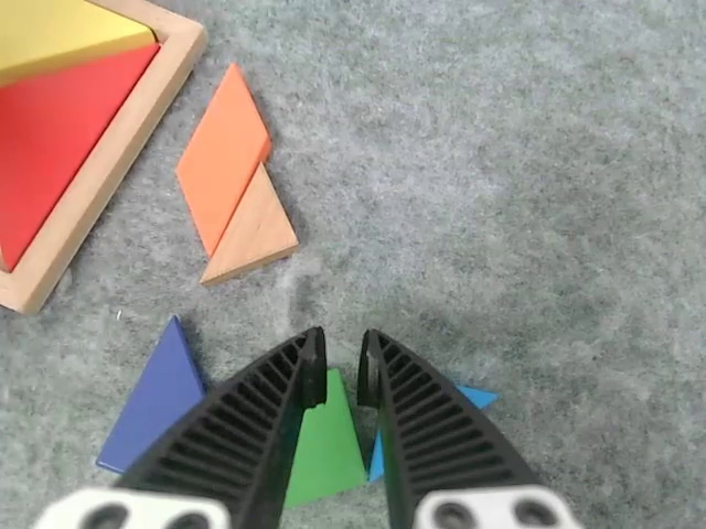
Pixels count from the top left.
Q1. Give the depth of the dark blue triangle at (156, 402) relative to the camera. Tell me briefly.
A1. The dark blue triangle at (156, 402) has a depth from the camera of 0.158 m.

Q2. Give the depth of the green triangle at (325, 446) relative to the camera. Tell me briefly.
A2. The green triangle at (325, 446) has a depth from the camera of 0.158 m.

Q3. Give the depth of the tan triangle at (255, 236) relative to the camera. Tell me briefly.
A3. The tan triangle at (255, 236) has a depth from the camera of 0.176 m.

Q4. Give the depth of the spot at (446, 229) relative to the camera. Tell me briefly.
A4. The spot at (446, 229) has a depth from the camera of 0.186 m.

